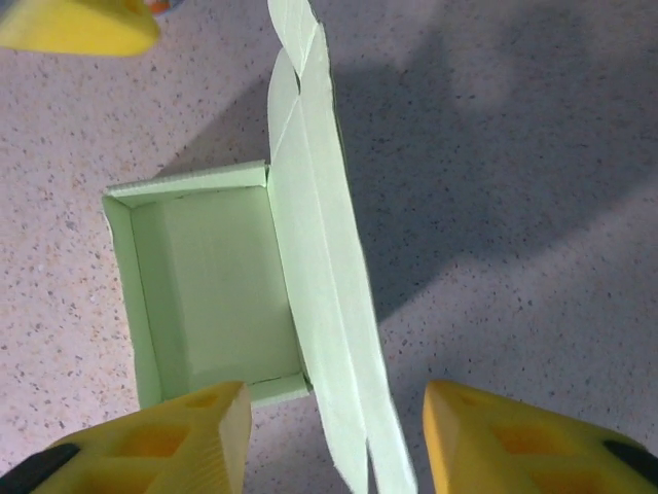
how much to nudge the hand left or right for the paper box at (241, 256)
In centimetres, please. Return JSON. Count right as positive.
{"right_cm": -6.7}
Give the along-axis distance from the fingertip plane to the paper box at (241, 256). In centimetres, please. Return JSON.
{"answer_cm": 19.2}
